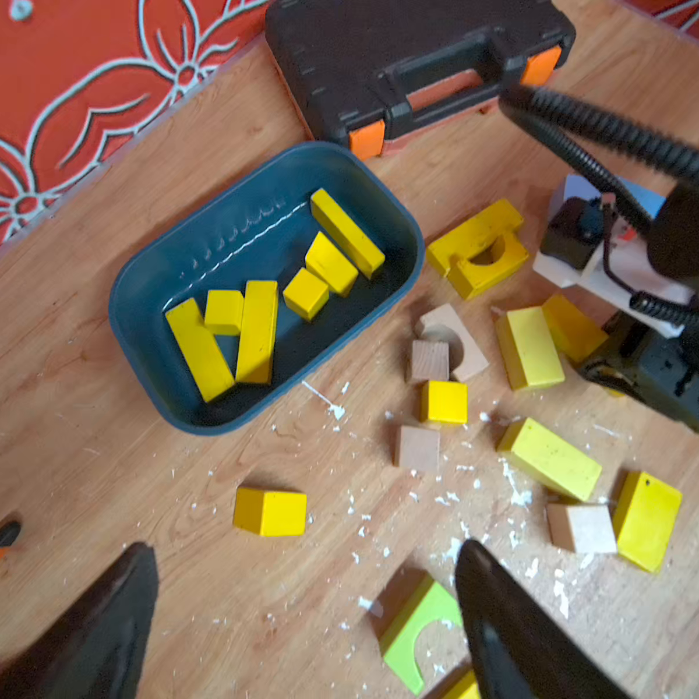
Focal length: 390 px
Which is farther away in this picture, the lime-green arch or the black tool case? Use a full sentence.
Measured from the camera, the farther of the lime-green arch and the black tool case is the black tool case.
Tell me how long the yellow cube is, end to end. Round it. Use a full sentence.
From one end to the other, the yellow cube is roughly 6 centimeters.
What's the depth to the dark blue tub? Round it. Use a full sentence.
Measured from the camera, the dark blue tub is 36 centimeters away.
